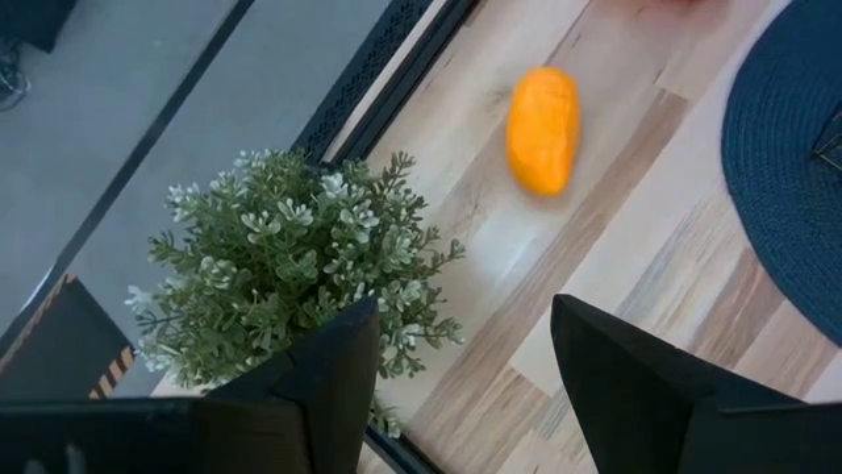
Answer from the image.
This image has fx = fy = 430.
To place a caption next to the bushy potted plant outside the gap between the bushy potted plant and the gripper, should it sit to the right or left of the bushy potted plant?
A) left B) right

A)

If a depth image from this camera shows near things brighter, would the orange pepper seen at (x=542, y=127) appear brighter than the bushy potted plant?
A) no B) yes

A)

Leaving out the nearer of the bushy potted plant and the orange pepper seen at (x=542, y=127) to the camera, is the bushy potted plant the one left?
A) yes B) no

B)

If the orange pepper seen at (x=542, y=127) tows the bushy potted plant behind it, which way is the pair heading in the image, right or left?
A) right B) left

A)

Viewed upside down, would the orange pepper seen at (x=542, y=127) look lower in the photo than the bushy potted plant?
A) no B) yes

B)

